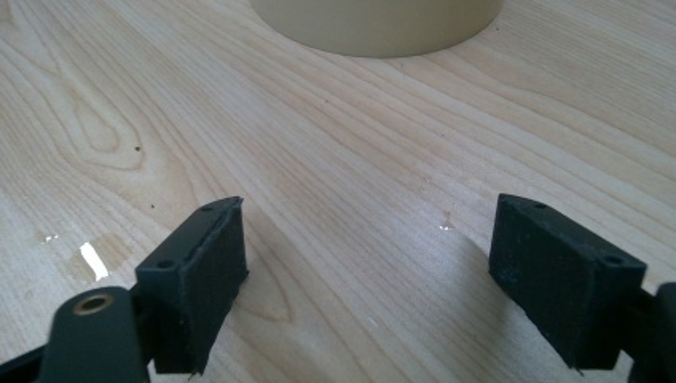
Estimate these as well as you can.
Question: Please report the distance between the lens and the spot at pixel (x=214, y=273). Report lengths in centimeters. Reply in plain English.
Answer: It's 7 cm away.

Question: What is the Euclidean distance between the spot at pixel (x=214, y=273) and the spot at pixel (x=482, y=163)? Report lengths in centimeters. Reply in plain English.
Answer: About 9 cm, straight-line.

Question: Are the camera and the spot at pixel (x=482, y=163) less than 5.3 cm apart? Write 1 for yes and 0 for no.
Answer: 0

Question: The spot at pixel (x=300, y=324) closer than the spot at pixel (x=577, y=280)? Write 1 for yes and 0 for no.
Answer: 0

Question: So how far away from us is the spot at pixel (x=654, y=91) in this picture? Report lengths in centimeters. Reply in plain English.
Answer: About 14 cm from the camera.

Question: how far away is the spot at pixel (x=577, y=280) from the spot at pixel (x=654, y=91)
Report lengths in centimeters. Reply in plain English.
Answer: Just about 12 cm.

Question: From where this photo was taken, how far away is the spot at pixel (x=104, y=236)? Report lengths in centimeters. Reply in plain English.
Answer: 11 cm from the camera.

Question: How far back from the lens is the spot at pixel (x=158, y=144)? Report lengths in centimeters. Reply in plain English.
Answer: About 13 cm.

